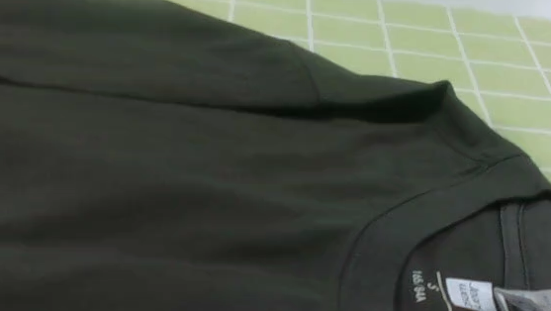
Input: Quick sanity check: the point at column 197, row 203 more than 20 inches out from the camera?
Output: No
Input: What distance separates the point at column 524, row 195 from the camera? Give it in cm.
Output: Approximately 41.0 centimetres
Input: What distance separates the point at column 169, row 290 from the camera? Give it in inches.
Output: Approximately 13.4 inches
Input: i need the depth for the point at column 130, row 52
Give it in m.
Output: Approximately 0.496 metres
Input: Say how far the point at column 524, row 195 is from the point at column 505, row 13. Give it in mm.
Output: Approximately 277 millimetres
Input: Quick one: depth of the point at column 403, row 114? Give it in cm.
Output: Approximately 47.4 centimetres
